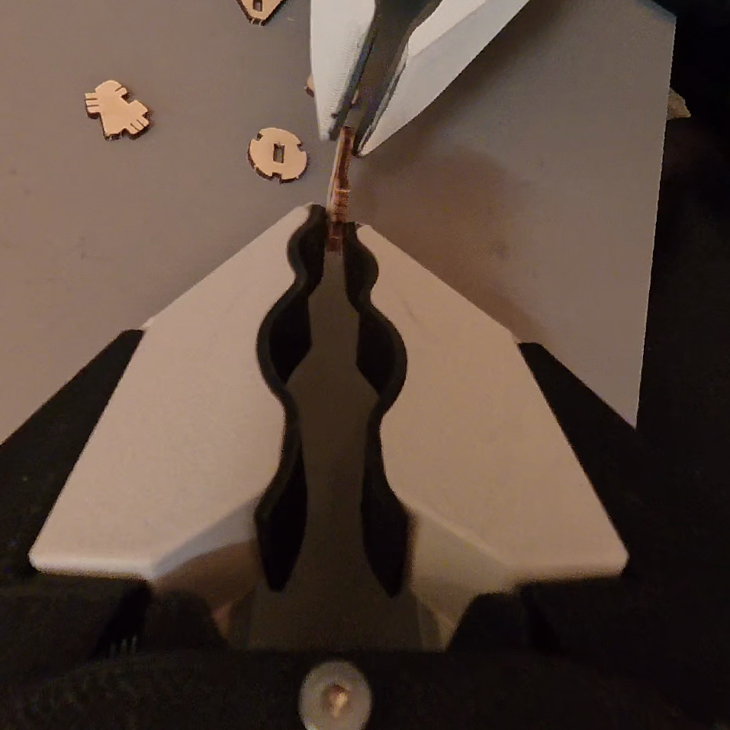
Q1. Which one's further back, the point at x=117, y=435 or the point at x=164, y=162?
A1. point at x=164, y=162

Q2. Camera-to-point at x=622, y=480 range? Answer in cm. Round it. Leave out the unit.
A2. 8

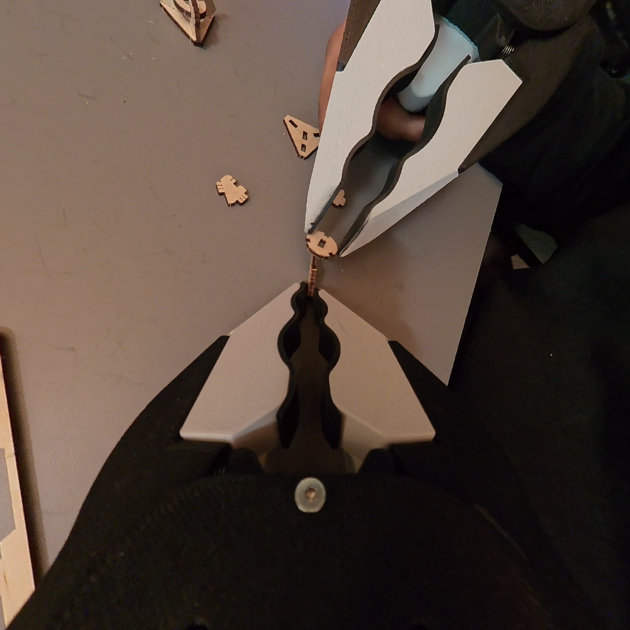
Q3. Which one's further back, the point at x=446, y=439 or the point at x=251, y=152?
A3. point at x=251, y=152

Q4. Camera-to-point at x=169, y=255 range? Answer in cm. Round it. Leave out the unit.
A4. 13

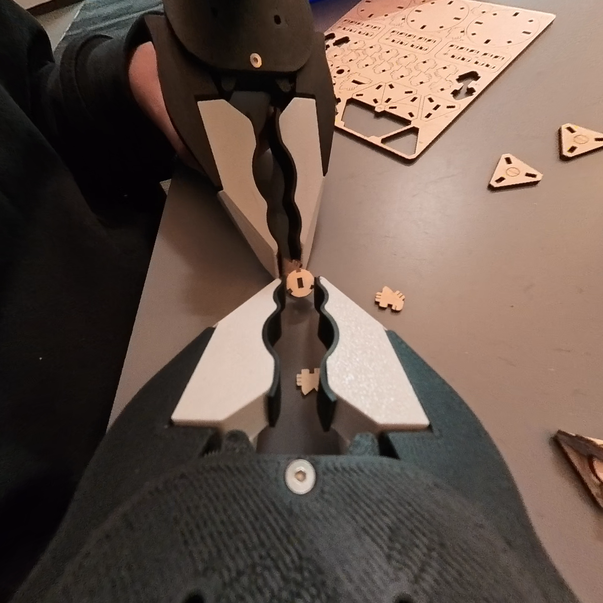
Q5. Which one's further back, the point at x=62, y=256 or the point at x=303, y=280?
A5. point at x=62, y=256

Q6. Camera-to-point at x=227, y=362 range? Answer in cm. Round it. Leave out the unit.
A6. 8

